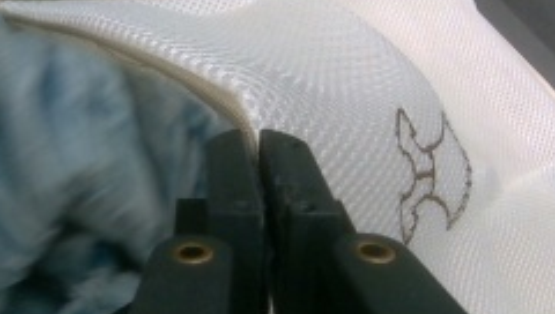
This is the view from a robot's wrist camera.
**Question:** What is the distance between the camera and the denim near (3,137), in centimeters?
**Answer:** The depth is 13cm.

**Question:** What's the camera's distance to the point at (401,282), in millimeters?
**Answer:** About 65mm.

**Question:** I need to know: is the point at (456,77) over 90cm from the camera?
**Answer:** No.

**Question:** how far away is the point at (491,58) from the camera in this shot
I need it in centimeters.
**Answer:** 37cm, roughly.

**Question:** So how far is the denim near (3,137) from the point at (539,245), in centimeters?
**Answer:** About 30cm.

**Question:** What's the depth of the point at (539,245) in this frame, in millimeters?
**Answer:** Its depth is about 322mm.

